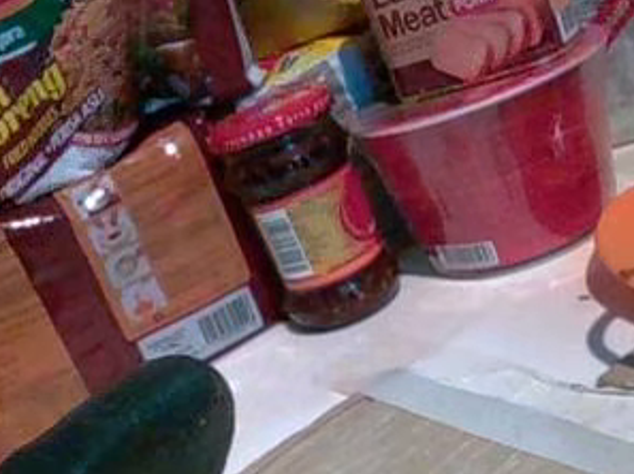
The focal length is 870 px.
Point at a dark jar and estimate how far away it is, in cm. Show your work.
Position in the image: (289, 167)
Edges: (263, 104), (349, 322)
Size in the image = √((349 − 263)² + (322 − 104)²) = 234 px
Real size ≈ 10.6 cm
Distance from the camera = focal length × real size ÷ size in the image = 870 × 10.6 ÷ 234 = 39.4 cm
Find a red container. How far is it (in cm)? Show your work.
Position in the image: (496, 171)
Edges: (398, 204), (608, 126)
Size in the image = √((608 − 398)² + (204 − 126)²) = 224 px
Real size ≈ 10.2 cm
Distance from the camera = focal length × real size ÷ size in the image = 870 × 10.2 ÷ 224 = 39.6 cm
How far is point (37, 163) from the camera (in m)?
0.371
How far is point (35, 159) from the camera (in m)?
0.370
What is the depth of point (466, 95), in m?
0.373
